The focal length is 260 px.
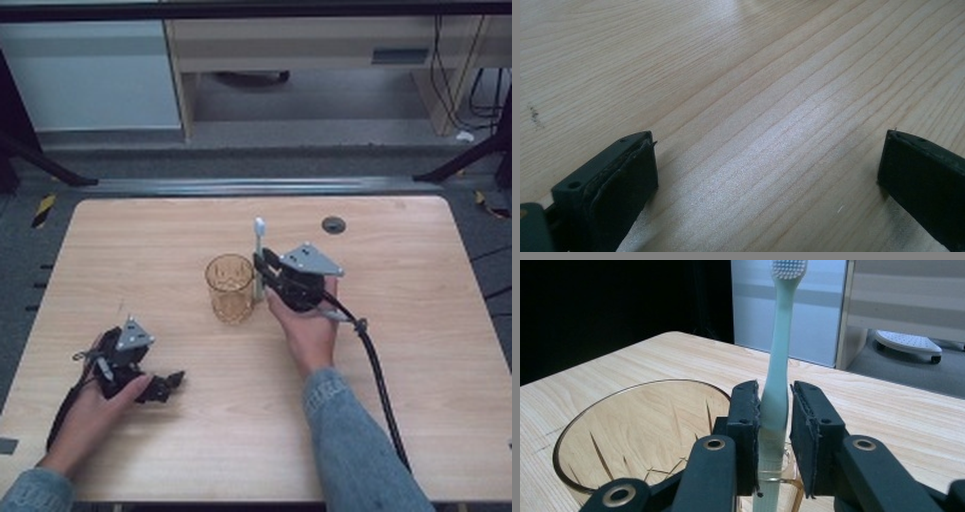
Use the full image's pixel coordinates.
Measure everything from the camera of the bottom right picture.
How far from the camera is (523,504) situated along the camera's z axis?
0.205 m

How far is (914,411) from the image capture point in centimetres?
27.1

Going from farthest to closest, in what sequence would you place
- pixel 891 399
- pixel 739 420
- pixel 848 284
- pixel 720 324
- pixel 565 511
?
pixel 720 324 → pixel 848 284 → pixel 891 399 → pixel 565 511 → pixel 739 420

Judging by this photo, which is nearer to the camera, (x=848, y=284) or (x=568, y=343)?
(x=568, y=343)

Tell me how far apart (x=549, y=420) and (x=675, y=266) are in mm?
1317

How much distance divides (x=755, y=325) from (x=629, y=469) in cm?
158.8

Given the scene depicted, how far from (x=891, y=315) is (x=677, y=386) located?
132.3 cm

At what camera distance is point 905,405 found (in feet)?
0.925

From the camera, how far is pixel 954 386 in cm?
135.9

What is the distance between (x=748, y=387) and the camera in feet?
0.337

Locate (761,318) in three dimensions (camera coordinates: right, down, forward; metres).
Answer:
(0.121, -0.419, 1.622)

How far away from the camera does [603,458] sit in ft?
0.458

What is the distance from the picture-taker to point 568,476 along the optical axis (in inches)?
3.96

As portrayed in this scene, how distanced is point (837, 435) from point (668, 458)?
5.26 inches

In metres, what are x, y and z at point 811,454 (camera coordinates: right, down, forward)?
(0.020, 0.020, 0.075)

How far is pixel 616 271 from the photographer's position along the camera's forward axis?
1.200 meters

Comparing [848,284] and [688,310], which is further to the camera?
[688,310]

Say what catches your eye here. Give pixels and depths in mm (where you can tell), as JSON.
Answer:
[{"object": "amber glass cup", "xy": [636, 422]}, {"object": "pale green toothbrush", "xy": [783, 315], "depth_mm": 94}]
